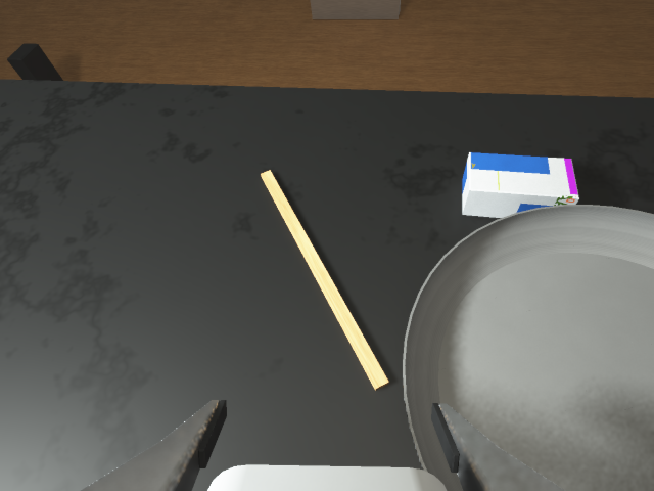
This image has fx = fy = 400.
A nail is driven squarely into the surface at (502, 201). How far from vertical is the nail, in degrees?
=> 90°.
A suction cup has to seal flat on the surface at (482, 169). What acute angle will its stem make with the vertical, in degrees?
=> 0°.
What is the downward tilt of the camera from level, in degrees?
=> 55°.
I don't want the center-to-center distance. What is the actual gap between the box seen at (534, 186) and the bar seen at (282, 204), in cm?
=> 10.7 cm.
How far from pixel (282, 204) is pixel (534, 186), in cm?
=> 17.6 cm.
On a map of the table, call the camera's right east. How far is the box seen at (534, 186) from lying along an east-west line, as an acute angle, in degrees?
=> 11°.
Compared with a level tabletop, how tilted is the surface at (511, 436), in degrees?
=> 0°.
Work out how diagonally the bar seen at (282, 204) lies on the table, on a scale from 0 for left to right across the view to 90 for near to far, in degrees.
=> 65°.
